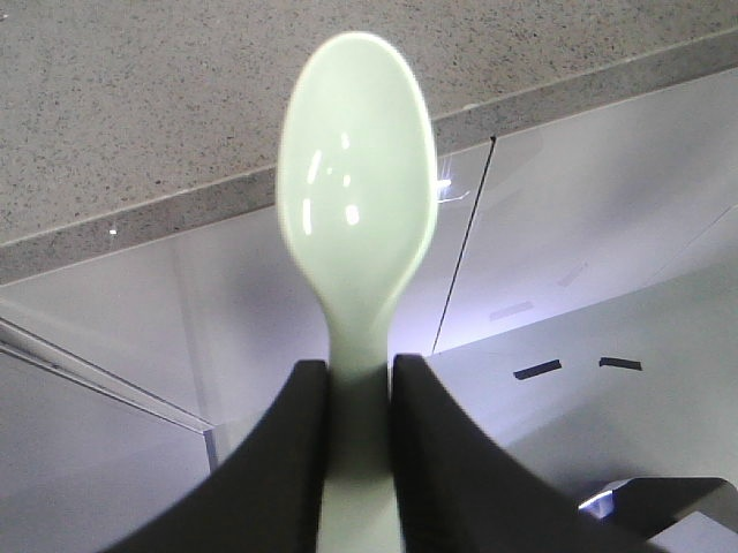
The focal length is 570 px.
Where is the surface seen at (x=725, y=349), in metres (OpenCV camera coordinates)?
(0.734, 0.189, 1.127)

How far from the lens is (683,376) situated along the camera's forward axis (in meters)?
1.114

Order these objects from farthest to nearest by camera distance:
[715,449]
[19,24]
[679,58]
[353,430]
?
[715,449]
[19,24]
[679,58]
[353,430]

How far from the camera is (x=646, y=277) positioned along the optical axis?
103.0cm

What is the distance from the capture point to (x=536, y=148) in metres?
0.447

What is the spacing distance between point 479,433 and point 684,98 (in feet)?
1.486

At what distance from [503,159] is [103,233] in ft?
0.964

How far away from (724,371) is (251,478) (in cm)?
128.6

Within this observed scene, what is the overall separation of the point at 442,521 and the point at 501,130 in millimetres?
364

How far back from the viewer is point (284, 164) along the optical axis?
127 mm

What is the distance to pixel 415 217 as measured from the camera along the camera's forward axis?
4.84 inches

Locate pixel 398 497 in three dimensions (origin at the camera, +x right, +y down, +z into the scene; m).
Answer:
(0.009, 0.047, 0.110)

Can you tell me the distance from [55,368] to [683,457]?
3.470 ft

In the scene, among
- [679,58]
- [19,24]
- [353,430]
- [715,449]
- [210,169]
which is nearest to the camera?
[353,430]

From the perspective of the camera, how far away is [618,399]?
43.47 inches

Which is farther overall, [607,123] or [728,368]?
[728,368]

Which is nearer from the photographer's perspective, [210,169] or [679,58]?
[210,169]

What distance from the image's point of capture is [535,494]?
0.231ft

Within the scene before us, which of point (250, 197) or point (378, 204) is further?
point (250, 197)

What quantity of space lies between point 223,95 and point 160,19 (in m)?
0.088

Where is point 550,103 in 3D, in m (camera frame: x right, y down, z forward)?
(0.133, -0.102, 0.386)

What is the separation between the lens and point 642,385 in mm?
1111

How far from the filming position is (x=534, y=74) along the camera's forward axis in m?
0.367
